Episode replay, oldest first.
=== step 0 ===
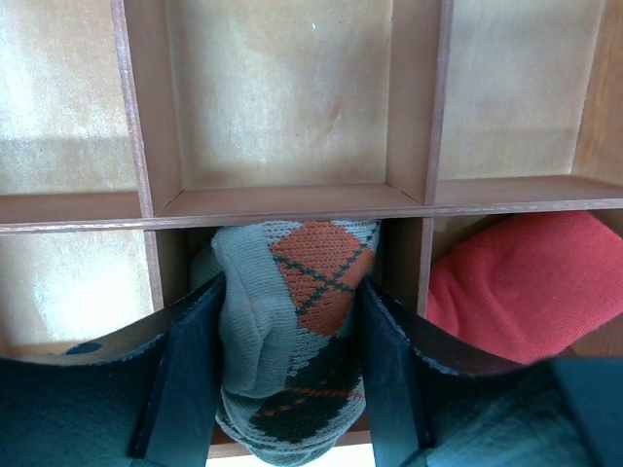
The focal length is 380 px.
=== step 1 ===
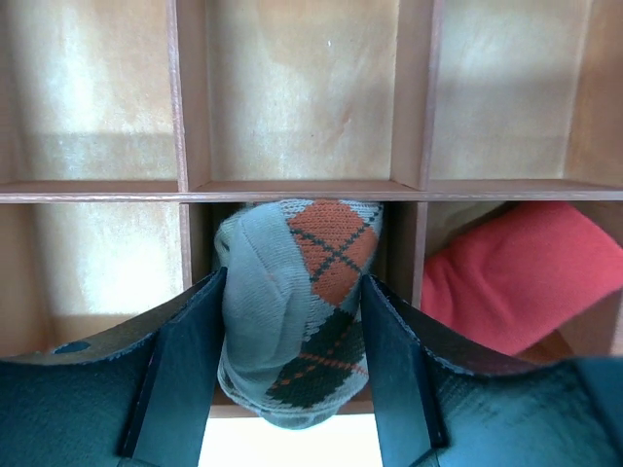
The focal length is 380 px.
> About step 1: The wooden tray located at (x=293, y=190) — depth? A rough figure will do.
128 mm
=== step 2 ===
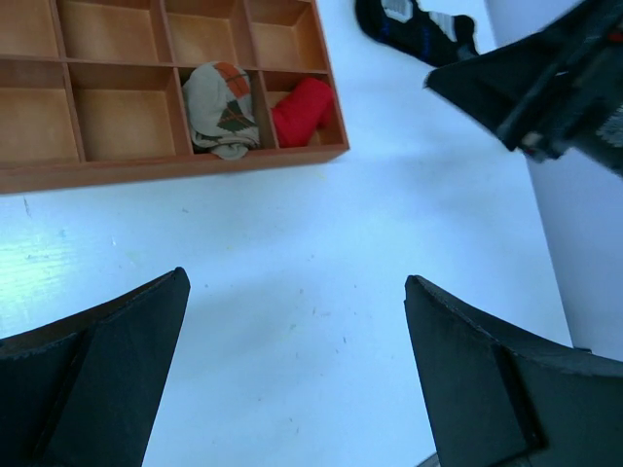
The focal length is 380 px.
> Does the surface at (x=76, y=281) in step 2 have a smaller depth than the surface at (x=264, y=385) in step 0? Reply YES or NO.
NO
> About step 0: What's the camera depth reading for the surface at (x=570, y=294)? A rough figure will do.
131 mm
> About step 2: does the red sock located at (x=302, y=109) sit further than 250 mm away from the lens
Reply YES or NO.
YES
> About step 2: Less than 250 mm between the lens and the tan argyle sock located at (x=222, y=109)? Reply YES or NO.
NO
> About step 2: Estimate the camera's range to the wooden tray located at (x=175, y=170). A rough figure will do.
344 mm
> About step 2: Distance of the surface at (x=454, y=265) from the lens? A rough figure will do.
545 mm
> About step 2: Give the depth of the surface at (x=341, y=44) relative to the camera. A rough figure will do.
497 mm
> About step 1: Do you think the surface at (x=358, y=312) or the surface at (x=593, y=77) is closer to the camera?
The surface at (x=358, y=312)
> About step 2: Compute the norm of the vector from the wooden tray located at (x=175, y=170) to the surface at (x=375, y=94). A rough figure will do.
300 mm
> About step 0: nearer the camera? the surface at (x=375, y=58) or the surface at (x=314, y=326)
The surface at (x=314, y=326)
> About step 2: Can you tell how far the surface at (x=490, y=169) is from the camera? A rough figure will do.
618 mm
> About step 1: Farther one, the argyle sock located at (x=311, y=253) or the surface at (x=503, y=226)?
The surface at (x=503, y=226)
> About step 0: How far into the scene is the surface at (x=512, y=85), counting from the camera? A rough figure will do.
151 mm
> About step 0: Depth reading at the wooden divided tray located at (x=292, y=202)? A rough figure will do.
127 mm
